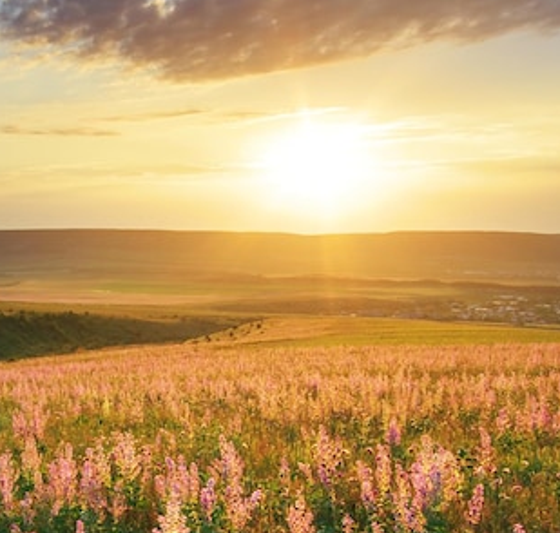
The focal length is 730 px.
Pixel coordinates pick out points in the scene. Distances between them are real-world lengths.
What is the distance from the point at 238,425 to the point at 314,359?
1404cm

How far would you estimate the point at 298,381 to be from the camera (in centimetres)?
1636

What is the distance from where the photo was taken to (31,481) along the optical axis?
26.8 ft

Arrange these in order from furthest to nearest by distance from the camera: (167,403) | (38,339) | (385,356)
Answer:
(38,339), (385,356), (167,403)

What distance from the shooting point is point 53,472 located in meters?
7.36

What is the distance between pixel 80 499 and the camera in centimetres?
717

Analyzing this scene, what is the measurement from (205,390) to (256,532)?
389 inches

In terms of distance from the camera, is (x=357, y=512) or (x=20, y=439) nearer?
(x=357, y=512)

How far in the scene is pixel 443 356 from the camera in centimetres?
2371

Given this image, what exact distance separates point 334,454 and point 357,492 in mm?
569

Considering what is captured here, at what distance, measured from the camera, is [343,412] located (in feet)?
40.9

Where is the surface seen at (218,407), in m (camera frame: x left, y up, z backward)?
(1.19, -2.74, -13.78)

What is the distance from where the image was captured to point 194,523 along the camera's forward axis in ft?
21.0

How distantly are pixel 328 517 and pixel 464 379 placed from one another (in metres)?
10.3

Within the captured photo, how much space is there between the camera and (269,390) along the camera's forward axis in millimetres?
14554

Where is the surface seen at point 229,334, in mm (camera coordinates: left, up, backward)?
(4266, -5879, -60497)

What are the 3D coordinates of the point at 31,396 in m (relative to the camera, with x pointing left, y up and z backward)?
(5.64, -2.99, -16.21)

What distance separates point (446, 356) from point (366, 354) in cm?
431

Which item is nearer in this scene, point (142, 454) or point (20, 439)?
point (142, 454)

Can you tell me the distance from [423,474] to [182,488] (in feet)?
7.25

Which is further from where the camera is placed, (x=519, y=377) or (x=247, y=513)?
(x=519, y=377)

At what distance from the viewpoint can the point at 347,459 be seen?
9.04m

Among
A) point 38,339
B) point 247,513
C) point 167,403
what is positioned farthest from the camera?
point 38,339
